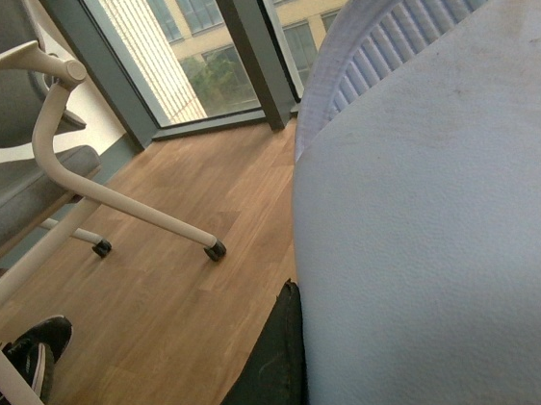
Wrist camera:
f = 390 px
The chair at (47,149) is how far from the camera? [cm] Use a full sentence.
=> The camera sees the chair at (47,149) at a depth of 64.8 cm.
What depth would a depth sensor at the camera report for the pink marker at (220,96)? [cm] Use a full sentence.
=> I can't tell, because I don't see any pink marker.
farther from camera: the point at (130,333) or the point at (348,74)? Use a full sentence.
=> Between the point at (130,333) and the point at (348,74), the greater distance from the camera belongs to the point at (130,333).
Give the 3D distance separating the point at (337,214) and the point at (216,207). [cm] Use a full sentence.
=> The real-world distance between the point at (337,214) and the point at (216,207) is approximately 116.4 cm.
